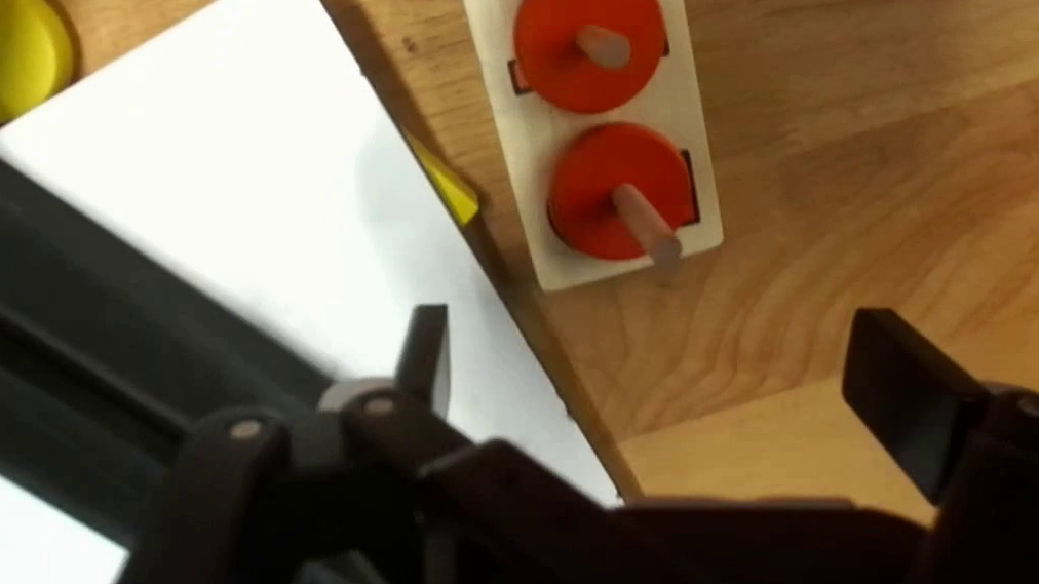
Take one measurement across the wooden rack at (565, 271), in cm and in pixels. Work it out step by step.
Physical size ≈ 5.3 cm
Edges: (483, 78), (687, 25)
Size in pixels = √((687 − 483)² + (78 − 25)²) = 211 px
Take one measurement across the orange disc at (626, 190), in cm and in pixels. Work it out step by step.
Physical size ≈ 3.9 cm
Edges: (548, 205), (690, 179)
Size in pixels = √((690 − 548)² + (205 − 179)²) = 144 px
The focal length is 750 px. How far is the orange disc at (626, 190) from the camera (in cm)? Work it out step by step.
Distance = focal length × physical size ÷ size in pixels = 750 × 3.9 ÷ 144 = 20.3 cm
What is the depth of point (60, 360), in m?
0.19
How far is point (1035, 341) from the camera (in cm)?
24.5
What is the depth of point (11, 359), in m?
0.18
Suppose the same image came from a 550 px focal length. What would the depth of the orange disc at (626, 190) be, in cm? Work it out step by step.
Distance = focal length × physical size ÷ size in pixels = 550 × 3.9 ÷ 144 = 14.9 cm
